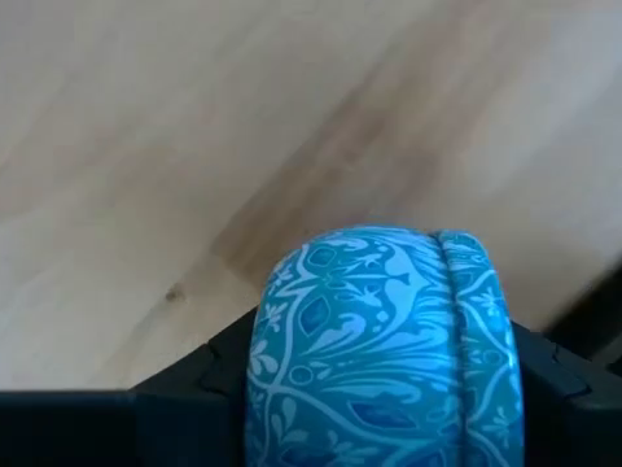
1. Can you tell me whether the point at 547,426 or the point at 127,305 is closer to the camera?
the point at 547,426
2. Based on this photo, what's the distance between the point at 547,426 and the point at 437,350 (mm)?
20 mm
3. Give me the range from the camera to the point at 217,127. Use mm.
101 mm
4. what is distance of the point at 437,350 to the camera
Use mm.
59 mm
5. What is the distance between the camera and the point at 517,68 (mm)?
103 mm
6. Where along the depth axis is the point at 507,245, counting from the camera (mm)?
119 mm
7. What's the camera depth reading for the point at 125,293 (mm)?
111 mm
